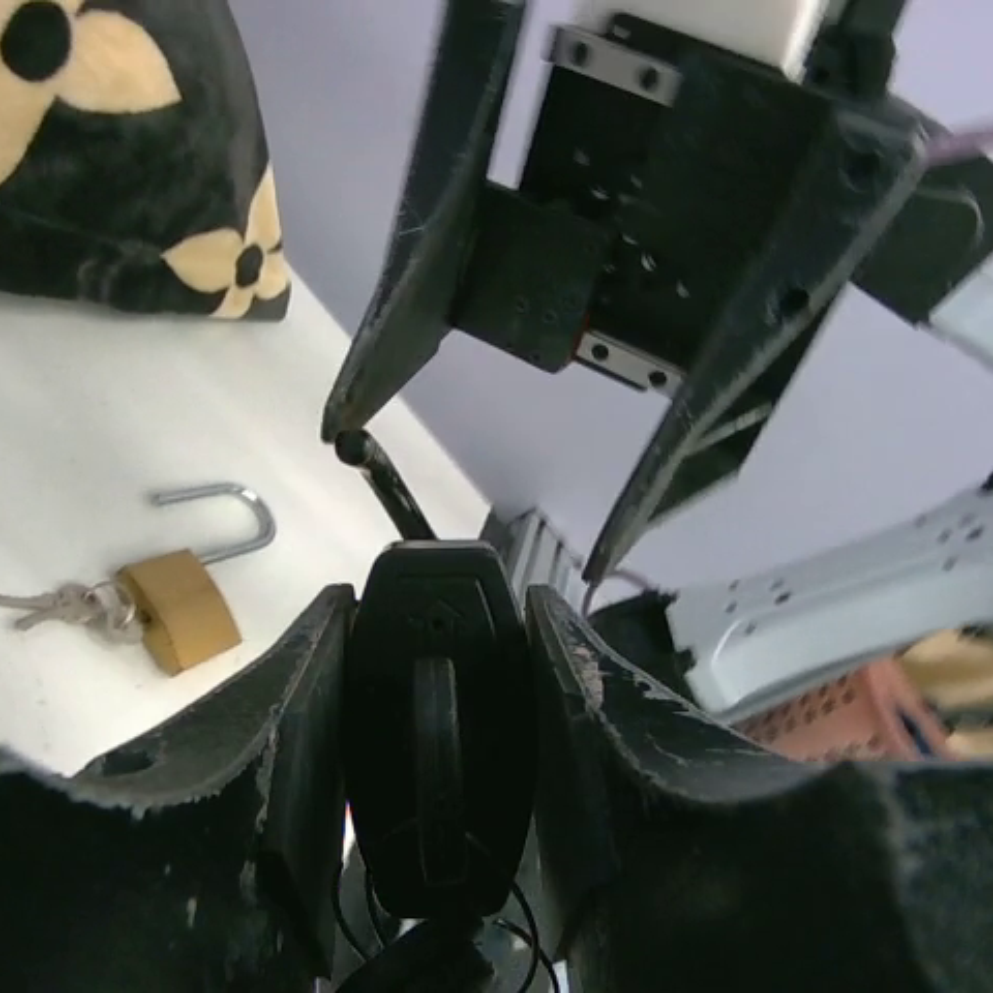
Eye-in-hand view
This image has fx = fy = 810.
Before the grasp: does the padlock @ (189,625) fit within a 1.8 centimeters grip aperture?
No
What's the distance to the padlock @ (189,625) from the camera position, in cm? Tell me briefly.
The padlock @ (189,625) lies at roughly 38.4 centimeters from the camera.
